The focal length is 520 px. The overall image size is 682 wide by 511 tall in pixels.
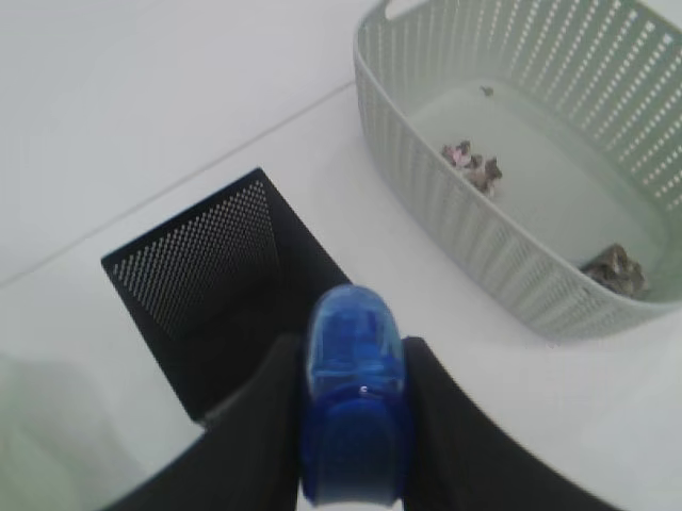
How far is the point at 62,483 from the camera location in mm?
215

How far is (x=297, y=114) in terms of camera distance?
0.367 metres

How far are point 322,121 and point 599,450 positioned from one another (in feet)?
0.840

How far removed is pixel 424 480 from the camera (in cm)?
8.8

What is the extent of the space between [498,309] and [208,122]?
0.226 m

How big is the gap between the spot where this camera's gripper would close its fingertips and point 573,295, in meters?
0.144

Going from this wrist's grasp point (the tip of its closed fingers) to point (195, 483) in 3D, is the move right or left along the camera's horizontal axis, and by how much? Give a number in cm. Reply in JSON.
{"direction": "left", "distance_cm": 2.1}

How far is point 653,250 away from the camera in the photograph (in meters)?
0.318

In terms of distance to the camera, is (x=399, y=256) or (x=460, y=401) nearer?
(x=460, y=401)

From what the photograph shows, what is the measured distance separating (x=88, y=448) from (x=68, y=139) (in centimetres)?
20.0

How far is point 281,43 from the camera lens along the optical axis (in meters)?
0.397

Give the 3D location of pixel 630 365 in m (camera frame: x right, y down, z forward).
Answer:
(0.157, 0.069, 0.288)

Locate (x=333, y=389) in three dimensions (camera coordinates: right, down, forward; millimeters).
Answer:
(-2, 25, 88)

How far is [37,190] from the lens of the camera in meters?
0.335

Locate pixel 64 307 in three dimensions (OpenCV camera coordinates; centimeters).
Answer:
(-15.7, 3.9, 30.0)

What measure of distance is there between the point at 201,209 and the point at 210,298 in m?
0.072

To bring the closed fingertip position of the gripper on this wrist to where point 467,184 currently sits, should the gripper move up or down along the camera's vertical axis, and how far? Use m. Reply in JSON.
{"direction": "up", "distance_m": 0.055}

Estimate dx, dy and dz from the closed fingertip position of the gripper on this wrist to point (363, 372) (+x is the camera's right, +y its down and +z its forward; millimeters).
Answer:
(1, -9, -31)

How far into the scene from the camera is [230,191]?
0.699 feet

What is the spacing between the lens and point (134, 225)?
0.324 meters

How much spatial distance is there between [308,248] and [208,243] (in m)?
0.049

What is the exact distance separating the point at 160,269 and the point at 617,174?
11.26 inches

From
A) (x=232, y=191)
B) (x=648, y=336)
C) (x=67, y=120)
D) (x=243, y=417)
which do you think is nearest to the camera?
(x=243, y=417)

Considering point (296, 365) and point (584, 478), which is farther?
point (584, 478)

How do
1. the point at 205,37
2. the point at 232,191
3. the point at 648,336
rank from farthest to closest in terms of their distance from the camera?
the point at 205,37 > the point at 648,336 > the point at 232,191

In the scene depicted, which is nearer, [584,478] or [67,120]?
[584,478]

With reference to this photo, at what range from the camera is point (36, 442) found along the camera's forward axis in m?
0.227
